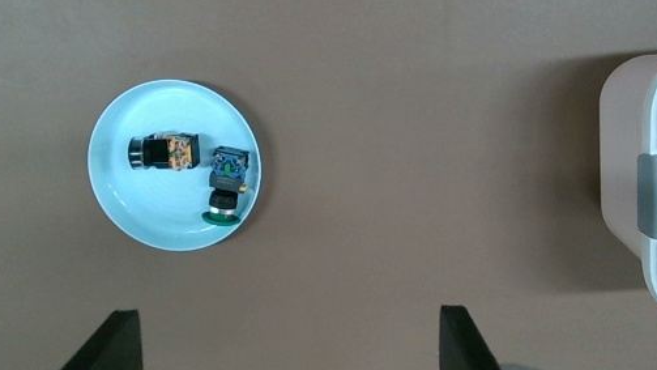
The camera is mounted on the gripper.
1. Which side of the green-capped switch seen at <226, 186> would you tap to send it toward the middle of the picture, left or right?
left
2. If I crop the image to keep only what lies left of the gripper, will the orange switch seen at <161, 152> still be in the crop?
yes
